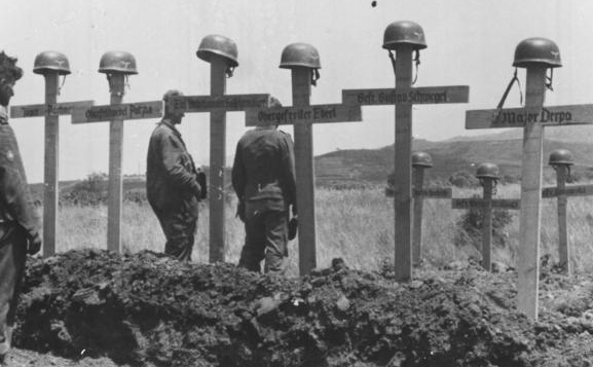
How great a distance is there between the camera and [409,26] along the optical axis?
7.57 metres

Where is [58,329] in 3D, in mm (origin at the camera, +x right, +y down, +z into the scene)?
(-1872, 1146, 6927)

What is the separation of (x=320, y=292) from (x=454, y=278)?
399 centimetres

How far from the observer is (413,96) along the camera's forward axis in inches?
296

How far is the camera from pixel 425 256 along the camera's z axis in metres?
13.5

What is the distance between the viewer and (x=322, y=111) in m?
7.69

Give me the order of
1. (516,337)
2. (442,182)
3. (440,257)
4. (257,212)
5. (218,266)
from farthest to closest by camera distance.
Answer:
(442,182) > (440,257) > (257,212) > (218,266) > (516,337)

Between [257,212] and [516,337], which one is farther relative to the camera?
[257,212]

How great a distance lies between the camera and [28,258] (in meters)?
8.07

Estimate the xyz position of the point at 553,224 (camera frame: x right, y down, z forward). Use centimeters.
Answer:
(466, 75, 1634)

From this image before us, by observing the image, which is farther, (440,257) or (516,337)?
(440,257)

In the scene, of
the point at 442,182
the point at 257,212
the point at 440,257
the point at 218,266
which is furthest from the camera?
the point at 442,182

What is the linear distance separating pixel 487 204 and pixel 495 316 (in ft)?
14.1

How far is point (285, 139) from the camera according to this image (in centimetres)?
895

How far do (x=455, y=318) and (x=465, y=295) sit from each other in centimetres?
52

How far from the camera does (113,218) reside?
9170 mm

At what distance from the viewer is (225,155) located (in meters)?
8.76

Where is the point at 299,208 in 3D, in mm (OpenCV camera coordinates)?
(28, 225, 8132)

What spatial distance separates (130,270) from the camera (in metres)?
7.22

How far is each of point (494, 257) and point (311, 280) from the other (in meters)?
7.00

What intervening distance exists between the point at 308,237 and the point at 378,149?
18.3 m

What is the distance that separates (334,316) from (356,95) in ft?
6.76

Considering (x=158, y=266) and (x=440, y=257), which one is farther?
(x=440, y=257)
